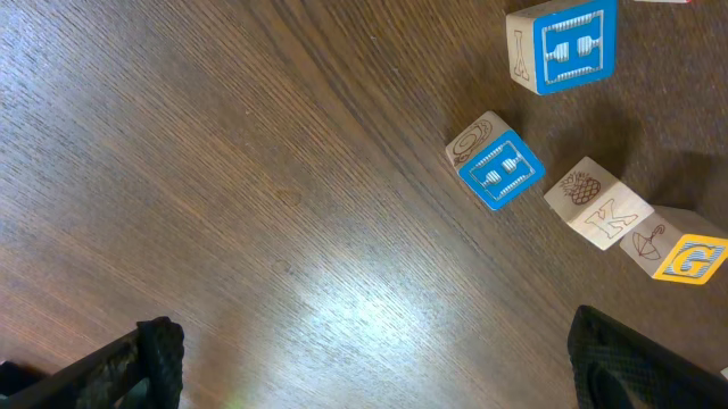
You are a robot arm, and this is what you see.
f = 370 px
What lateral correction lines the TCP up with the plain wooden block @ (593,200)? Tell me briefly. Something like 110 mm to the right.
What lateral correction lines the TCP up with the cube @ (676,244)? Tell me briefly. Something like 159 mm to the right.
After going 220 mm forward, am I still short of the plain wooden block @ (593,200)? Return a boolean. False
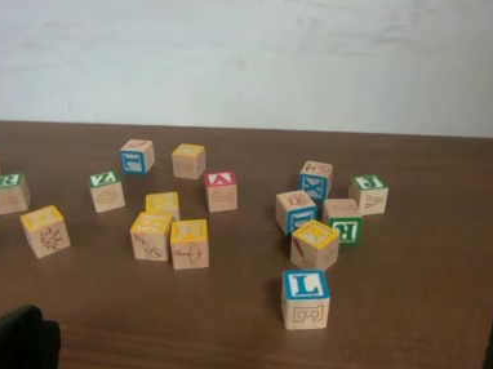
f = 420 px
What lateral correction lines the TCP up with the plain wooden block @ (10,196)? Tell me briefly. Something like 253 mm to the left.
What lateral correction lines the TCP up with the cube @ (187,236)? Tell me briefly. Something like 56 mm to the left.
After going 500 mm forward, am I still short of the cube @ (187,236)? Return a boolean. False
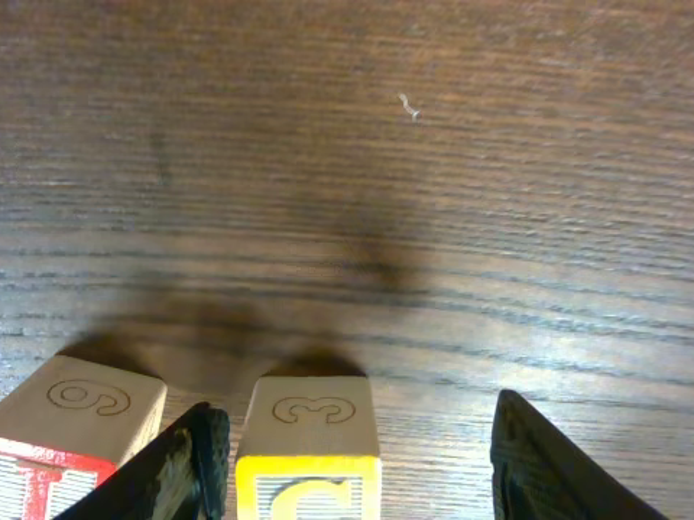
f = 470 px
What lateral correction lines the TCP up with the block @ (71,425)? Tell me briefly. Something like 58 mm to the left.
